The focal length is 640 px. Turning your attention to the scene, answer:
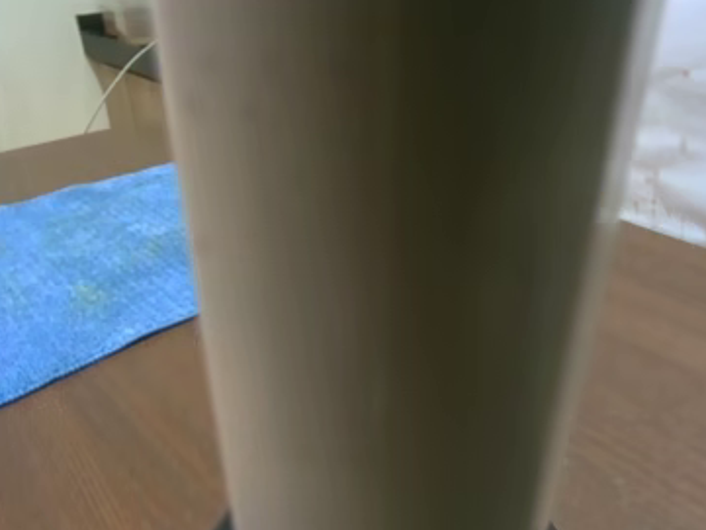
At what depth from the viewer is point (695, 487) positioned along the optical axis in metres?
0.280

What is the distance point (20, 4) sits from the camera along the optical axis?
1.326m

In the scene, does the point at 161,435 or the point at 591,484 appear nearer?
the point at 591,484

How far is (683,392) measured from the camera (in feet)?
1.095

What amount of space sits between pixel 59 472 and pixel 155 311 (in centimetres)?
13.4

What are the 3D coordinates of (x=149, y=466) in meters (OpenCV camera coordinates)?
(-0.097, 0.097, 0.310)

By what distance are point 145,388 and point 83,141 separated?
1.699 feet

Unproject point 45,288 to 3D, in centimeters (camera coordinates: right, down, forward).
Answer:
(-21.9, 1.7, 46.5)

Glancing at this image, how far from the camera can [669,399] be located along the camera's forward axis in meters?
0.330

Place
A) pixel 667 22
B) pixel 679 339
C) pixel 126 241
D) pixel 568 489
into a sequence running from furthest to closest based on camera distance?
1. pixel 126 241
2. pixel 667 22
3. pixel 679 339
4. pixel 568 489

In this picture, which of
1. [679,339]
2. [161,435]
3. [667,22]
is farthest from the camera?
[667,22]

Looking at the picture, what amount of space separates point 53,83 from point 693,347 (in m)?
1.424

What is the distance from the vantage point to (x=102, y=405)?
0.351 meters

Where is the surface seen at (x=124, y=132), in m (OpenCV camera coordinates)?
(-0.284, -0.166, 0.809)

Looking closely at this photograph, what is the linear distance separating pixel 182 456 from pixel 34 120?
4.340 ft

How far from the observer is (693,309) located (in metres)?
0.400

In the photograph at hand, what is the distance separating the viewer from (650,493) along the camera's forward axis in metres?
0.278

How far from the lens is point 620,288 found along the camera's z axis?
0.429 m

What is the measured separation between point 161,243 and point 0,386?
0.583 feet

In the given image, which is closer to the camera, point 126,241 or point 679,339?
point 679,339

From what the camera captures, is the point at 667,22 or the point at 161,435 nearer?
the point at 161,435

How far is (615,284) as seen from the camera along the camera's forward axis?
43.2 cm

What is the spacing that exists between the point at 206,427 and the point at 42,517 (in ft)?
0.269
